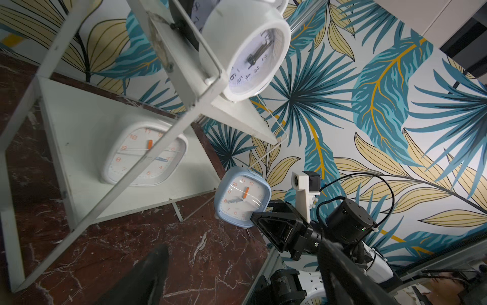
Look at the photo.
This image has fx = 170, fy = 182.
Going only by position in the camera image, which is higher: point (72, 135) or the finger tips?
point (72, 135)
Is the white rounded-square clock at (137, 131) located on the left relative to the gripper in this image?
yes
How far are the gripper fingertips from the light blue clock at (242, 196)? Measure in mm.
210 millimeters
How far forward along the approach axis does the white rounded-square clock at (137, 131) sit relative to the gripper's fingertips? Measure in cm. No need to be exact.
12 centimeters
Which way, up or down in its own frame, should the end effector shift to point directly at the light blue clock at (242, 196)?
down
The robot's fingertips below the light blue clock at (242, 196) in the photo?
yes
